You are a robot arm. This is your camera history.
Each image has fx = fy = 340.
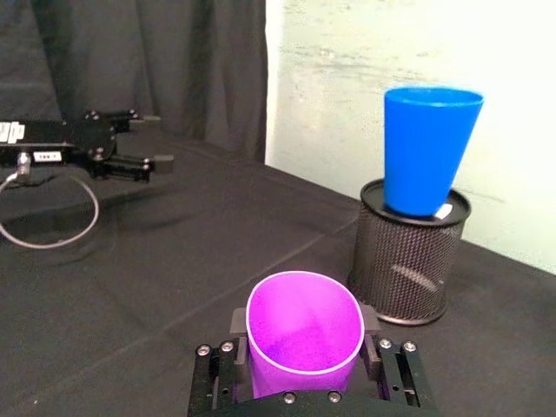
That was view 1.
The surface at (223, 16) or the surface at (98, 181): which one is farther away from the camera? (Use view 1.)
the surface at (223, 16)

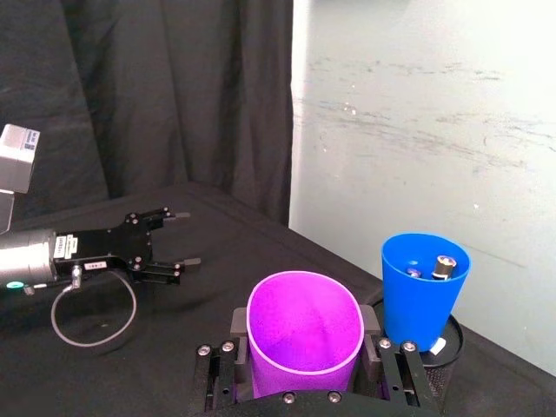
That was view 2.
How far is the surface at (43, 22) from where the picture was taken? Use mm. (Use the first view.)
630 millimeters

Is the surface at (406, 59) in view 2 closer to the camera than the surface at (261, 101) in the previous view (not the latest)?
yes

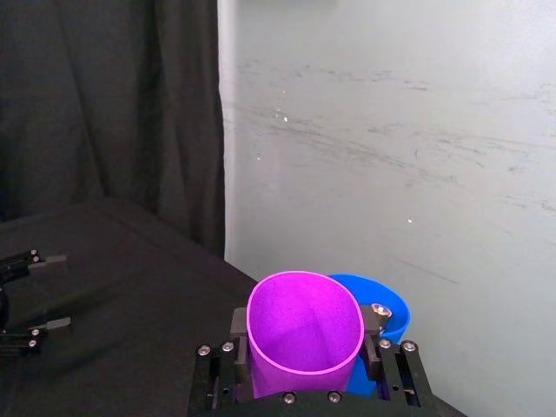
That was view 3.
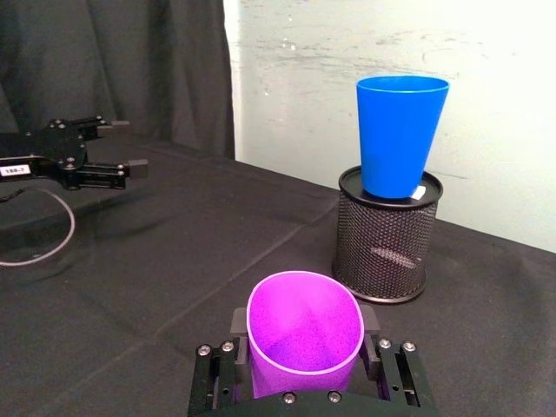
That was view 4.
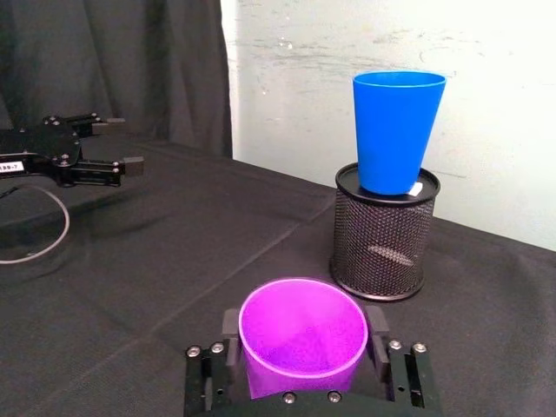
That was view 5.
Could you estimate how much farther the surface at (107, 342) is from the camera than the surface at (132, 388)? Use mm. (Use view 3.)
55 millimeters

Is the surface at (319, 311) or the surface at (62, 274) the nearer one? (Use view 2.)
the surface at (319, 311)

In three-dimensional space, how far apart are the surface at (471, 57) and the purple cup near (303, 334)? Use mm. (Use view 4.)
629 millimeters

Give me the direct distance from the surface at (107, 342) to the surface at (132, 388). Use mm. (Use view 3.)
82 millimeters

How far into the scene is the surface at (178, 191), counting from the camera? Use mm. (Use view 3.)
906 millimeters

